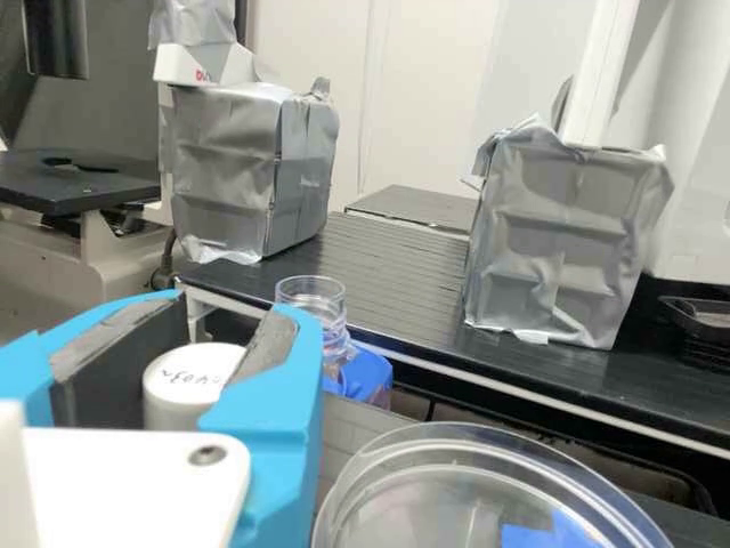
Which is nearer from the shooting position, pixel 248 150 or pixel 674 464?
pixel 674 464

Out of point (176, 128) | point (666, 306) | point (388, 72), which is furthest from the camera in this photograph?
point (388, 72)

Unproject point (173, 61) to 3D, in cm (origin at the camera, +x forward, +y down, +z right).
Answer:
(31.9, -13.5, -12.4)

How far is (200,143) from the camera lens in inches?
13.74

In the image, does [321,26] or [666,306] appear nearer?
[666,306]

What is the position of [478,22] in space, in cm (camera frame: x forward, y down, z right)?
(99.6, -50.0, 21.6)

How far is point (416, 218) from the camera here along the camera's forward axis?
0.586 meters

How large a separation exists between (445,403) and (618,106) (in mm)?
234

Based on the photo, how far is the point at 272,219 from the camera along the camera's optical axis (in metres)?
0.350

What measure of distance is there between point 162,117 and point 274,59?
2.864ft

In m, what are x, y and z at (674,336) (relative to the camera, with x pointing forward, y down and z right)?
(0.308, 0.038, 0.186)

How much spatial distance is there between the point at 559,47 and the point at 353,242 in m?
0.220

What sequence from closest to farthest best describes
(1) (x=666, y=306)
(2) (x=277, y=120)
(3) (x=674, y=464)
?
(3) (x=674, y=464), (1) (x=666, y=306), (2) (x=277, y=120)

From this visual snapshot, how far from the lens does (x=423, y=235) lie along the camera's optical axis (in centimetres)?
49.2

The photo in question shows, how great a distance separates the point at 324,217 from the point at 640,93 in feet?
0.822

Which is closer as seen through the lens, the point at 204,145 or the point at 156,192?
the point at 204,145

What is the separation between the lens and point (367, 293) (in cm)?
32.6

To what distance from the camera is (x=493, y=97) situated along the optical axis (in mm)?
501

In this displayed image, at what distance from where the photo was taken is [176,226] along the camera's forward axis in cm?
37.5

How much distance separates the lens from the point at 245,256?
0.359m

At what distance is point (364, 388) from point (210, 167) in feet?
0.672

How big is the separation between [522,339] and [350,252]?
16.9 cm

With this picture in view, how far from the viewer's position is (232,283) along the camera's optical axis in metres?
0.309
